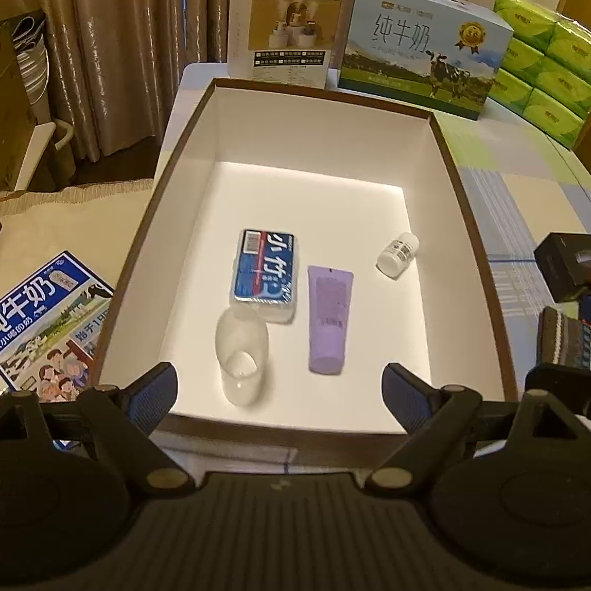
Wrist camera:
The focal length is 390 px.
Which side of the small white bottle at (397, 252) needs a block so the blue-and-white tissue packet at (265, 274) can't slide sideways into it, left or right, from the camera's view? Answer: left
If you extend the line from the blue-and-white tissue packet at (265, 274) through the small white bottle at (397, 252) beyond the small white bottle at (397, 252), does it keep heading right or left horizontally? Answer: right
